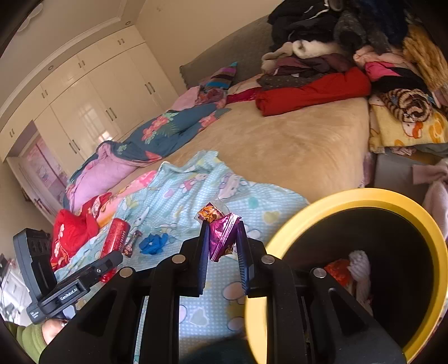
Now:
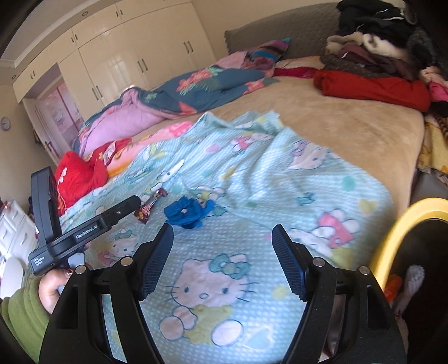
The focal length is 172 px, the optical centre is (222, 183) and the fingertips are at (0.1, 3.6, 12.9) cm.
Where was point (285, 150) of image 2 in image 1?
[215, 185]
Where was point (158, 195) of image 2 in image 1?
[135, 236]
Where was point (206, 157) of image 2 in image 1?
[164, 201]
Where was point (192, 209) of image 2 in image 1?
[154, 242]
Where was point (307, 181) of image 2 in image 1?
[225, 207]
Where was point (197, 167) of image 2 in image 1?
[159, 210]
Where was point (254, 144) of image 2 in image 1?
[195, 184]
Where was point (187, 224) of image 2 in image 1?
[153, 252]
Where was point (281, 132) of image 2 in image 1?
[213, 169]
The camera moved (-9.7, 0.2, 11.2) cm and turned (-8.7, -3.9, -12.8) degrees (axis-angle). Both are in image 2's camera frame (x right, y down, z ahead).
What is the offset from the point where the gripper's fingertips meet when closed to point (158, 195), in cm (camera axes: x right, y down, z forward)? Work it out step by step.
Match in image 1: (135, 236)
Lens distortion: too large to triangulate
Estimated depth ≈ 31.6 cm
Right of the camera ≈ -12.4 cm
Down from the camera ≈ 2.3 cm
Offset = (right, down, depth) − fingertips = (-12.4, 2.3, 31.6) − (0.1, 3.6, 12.9) = (-12.5, -1.3, 18.7) cm
Between the fingers? no
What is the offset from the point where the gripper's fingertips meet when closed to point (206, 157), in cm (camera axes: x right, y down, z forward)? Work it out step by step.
Match in image 1: (164, 201)
Lens distortion: too large to triangulate
Estimated depth ≈ 37.0 cm
Right of the camera ≈ -3.6 cm
Down from the camera ≈ -5.8 cm
Offset = (right, down, depth) − fingertips = (-3.6, -5.8, 37.0) − (0.1, 3.6, 12.9) = (-3.7, -9.4, 24.1) cm
Between the fingers? no
